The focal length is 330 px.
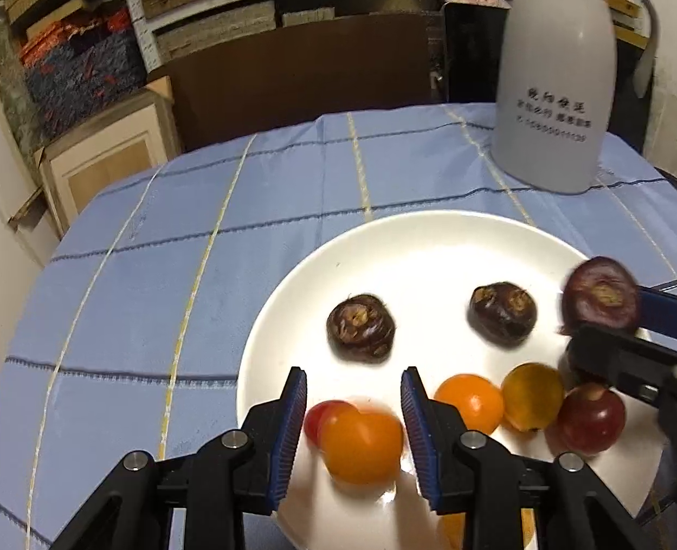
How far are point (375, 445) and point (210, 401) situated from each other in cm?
13.1

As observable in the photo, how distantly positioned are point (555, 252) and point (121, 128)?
118.4 centimetres

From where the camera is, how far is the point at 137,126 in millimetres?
860

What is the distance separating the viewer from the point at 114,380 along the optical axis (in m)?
0.216

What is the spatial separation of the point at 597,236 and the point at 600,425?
22.1 cm

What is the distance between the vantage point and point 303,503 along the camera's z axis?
129mm

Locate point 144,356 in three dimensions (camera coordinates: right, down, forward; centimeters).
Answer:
(-15.7, 6.3, 23.0)

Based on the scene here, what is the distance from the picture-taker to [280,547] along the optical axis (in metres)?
0.132

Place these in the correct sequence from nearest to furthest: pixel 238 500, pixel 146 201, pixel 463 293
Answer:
1. pixel 238 500
2. pixel 463 293
3. pixel 146 201

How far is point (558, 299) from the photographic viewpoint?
204 mm

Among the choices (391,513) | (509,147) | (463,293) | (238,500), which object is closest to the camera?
(238,500)

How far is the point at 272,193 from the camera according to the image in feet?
1.182

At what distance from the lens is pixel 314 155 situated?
0.410 m

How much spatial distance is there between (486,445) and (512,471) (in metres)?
0.012

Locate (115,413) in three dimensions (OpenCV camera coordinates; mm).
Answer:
(-172, 101, 196)

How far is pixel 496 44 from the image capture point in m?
0.781

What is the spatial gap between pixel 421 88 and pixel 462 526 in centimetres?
111.6

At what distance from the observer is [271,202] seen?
0.348m

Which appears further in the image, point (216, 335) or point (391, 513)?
point (216, 335)

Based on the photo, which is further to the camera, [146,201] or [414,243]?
[146,201]

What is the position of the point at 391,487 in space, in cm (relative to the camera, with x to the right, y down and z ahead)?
(2.6, 10.8, 14.4)

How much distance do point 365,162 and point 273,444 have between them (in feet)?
1.164

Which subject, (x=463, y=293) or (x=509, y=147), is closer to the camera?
(x=463, y=293)
